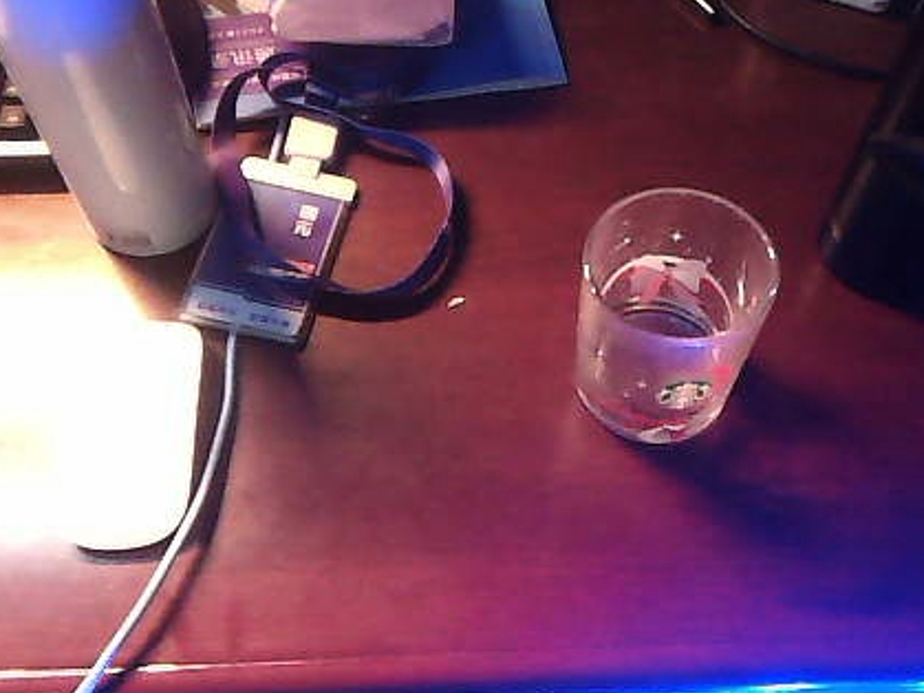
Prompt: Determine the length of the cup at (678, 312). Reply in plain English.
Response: The longest visible dimension of the cup at (678, 312) is 113 millimeters.

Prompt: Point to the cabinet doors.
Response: I can't spot any cabinet doors.

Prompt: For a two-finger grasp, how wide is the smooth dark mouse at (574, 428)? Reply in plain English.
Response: I don't see the smooth dark mouse anywhere in the frame.

